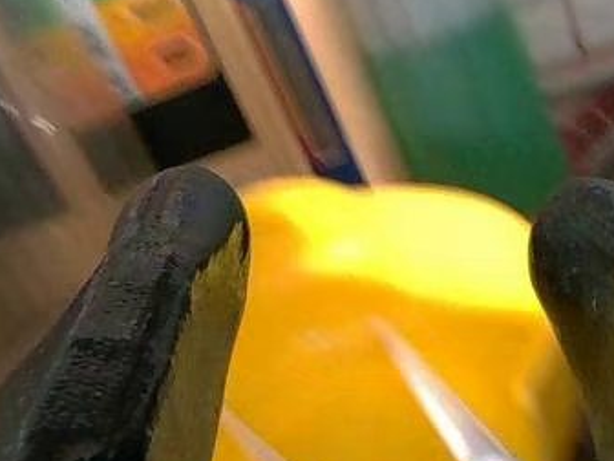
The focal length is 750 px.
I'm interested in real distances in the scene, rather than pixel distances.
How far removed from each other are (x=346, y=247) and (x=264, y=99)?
92 millimetres

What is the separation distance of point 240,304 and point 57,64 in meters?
0.210

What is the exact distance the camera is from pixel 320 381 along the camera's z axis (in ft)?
0.667

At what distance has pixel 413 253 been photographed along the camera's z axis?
200 mm

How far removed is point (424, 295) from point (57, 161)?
0.149 meters

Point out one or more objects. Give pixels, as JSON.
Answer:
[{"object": "straw", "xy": [470, 430]}]

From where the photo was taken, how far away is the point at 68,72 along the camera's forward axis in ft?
0.927

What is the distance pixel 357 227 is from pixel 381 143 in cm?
8.4

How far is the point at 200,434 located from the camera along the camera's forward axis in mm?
78

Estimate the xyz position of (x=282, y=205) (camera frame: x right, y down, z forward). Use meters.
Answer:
(-0.008, -0.008, 0.230)

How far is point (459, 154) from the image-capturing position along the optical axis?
0.281 metres

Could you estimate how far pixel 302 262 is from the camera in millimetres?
225

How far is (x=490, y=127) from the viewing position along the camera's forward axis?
27.5 centimetres

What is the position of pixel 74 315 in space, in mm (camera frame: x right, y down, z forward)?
(-21, 8, 70)

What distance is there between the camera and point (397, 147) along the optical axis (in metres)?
0.295

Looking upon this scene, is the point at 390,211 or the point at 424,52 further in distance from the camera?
the point at 424,52

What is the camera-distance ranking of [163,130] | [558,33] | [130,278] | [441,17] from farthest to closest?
1. [558,33]
2. [163,130]
3. [441,17]
4. [130,278]

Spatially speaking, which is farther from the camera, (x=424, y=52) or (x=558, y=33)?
(x=558, y=33)
